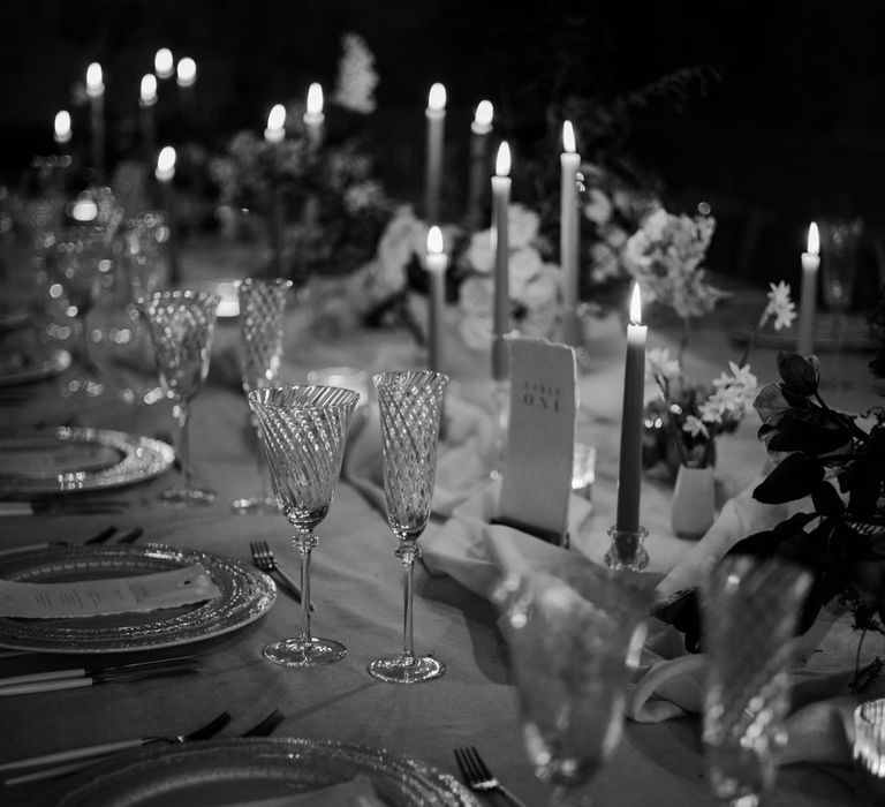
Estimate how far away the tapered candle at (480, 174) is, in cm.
274.6
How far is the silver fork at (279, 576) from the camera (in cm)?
167.9
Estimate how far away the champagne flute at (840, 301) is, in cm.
244.7
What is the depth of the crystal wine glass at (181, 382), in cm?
191.4
